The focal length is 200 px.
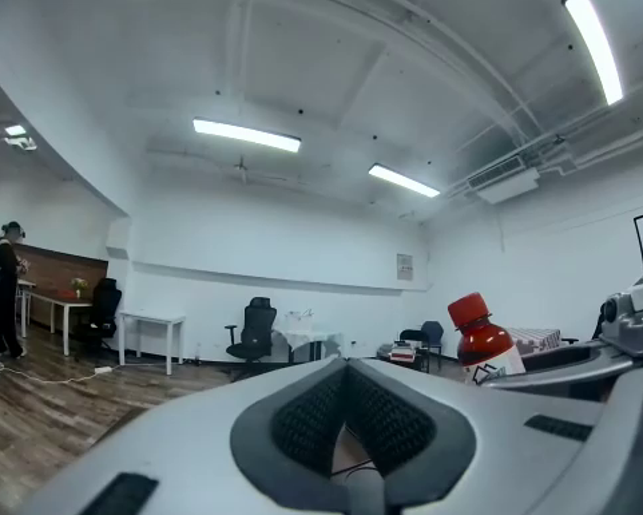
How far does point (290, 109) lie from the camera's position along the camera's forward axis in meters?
2.449

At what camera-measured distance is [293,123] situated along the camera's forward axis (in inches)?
105.58

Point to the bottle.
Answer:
(484,339)

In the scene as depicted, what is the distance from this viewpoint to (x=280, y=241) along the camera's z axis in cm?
370.0

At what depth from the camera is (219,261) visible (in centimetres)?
334.3

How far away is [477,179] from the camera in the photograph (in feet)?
8.660

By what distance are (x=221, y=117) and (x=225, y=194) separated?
1.369m

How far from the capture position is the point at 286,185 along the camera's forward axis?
378.7 cm

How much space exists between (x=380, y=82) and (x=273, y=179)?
2.426m

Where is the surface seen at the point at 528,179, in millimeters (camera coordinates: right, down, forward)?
(3260, -1265, 2142)

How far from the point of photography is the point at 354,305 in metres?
3.997

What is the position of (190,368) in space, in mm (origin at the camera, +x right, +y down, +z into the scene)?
(-2089, 1721, 2715)

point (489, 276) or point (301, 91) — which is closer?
point (301, 91)

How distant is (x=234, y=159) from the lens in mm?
3386

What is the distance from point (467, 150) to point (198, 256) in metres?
4.900

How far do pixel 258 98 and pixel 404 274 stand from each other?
4333mm

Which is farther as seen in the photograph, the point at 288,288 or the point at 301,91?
the point at 288,288
